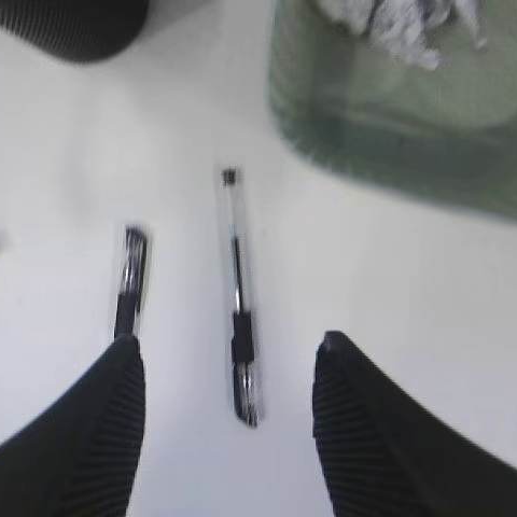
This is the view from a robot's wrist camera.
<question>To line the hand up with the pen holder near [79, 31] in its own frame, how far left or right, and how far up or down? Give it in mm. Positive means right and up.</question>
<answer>(-69, 57)</answer>
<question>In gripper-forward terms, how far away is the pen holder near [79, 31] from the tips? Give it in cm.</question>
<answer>18.6</answer>
